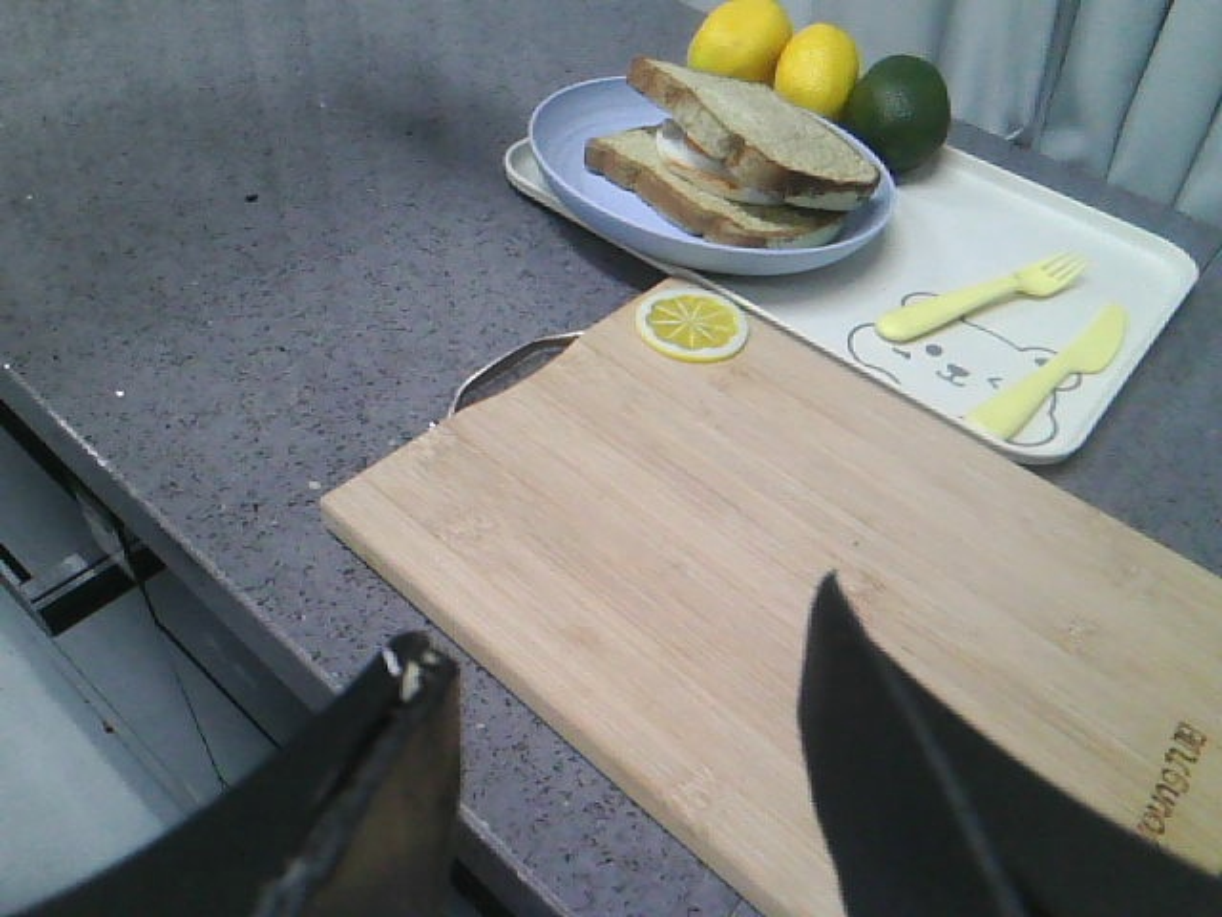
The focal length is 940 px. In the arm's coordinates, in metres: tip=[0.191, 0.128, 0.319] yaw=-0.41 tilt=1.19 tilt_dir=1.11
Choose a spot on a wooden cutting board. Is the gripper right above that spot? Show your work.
Wooden cutting board: at (764, 575)
Where the gripper would land: below the picture
Gap right in the picture ~ 0.077 m
Gap up in the picture ~ 0.174 m
Picture right, in the arm's axes = (cos(yaw), sin(yaw)) = (cos(-0.41), sin(-0.41)) = (0.917, -0.399)
Picture up, in the arm's axes = (-sin(yaw), cos(yaw)) = (0.399, 0.917)
Move = gap right * picture right + gap up * picture up = 0.077 * (0.917, -0.399) + 0.174 * (0.399, 0.917) = (0.140, 0.129) m
Goal = tip + move = (0.191, 0.128) + (0.140, 0.129) = (0.331, 0.257) m
Distance to move = sqrt(0.140**2 + 0.129**2) = 0.190 m
Lined up (within 0.02 m)? 0.190 >= 0.02, so no
